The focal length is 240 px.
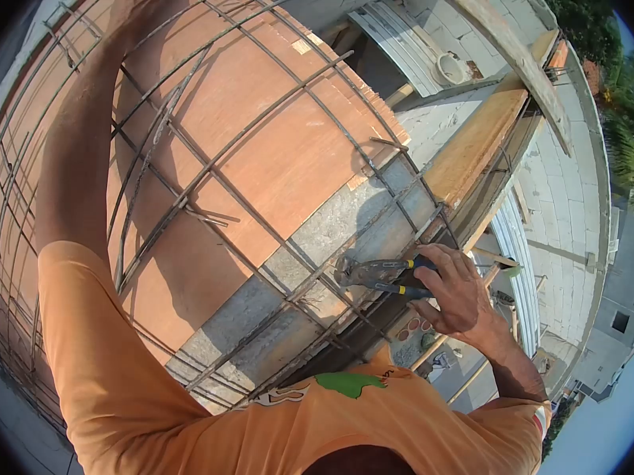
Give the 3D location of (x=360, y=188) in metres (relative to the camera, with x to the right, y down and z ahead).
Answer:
(0.054, -0.062, 0.298)

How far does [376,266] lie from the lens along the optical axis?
0.292 m

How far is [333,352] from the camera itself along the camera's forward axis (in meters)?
0.340

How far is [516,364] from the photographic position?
214 mm

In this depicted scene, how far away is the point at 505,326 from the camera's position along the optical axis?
0.758ft

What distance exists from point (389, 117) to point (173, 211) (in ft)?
0.926

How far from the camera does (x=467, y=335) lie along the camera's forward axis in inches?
9.64

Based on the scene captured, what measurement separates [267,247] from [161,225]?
0.411 feet

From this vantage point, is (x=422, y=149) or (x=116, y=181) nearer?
(x=116, y=181)

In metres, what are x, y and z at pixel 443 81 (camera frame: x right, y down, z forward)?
(0.947, -1.176, 1.355)

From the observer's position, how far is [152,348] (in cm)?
25.3

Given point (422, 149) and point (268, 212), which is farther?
point (422, 149)

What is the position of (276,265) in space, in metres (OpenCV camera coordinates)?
(-0.050, 0.035, 0.295)

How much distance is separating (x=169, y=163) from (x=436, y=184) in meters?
0.418

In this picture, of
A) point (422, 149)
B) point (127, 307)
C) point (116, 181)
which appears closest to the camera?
point (116, 181)

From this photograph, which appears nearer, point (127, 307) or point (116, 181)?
point (116, 181)

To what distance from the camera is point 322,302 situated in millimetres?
320

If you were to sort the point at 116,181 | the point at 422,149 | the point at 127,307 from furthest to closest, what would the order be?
the point at 422,149, the point at 127,307, the point at 116,181

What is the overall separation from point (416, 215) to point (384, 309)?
0.169 metres

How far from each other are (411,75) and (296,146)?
1.667m

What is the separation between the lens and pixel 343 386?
0.220 metres

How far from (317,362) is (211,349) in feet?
0.527

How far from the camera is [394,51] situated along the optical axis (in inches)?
50.67
